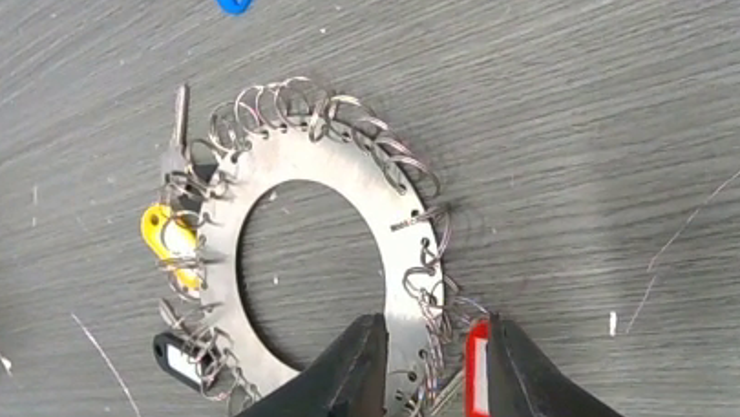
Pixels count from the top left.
Q1. With 0.3 m more along my pointing direction, would I still be short of the yellow key? (Y/N)
A1. N.

Q2. Is the yellow key sitting left or right of the fingertips?
A2. Left.

